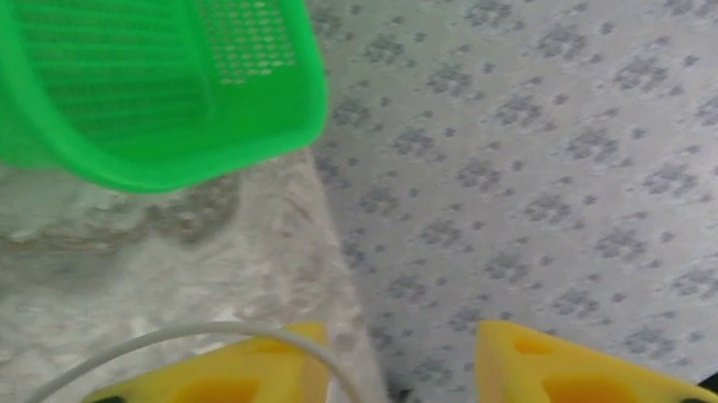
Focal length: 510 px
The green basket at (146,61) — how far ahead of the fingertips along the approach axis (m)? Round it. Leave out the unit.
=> 0.30
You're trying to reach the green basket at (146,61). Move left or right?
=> left
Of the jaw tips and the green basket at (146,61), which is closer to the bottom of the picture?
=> the jaw tips
